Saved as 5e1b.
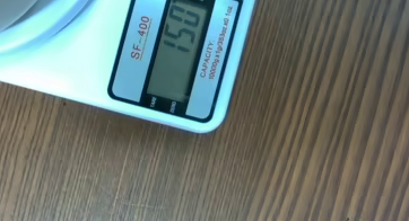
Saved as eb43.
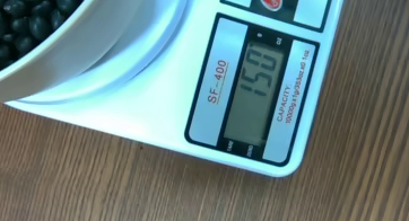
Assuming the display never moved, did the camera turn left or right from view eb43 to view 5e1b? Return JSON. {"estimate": "right"}
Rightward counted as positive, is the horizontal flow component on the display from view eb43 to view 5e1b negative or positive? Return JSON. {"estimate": "negative"}
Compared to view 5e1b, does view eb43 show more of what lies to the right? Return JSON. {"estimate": "no"}
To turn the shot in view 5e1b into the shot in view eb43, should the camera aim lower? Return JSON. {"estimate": "no"}
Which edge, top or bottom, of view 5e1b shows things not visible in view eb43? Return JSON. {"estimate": "bottom"}
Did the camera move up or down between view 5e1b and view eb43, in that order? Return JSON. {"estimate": "up"}
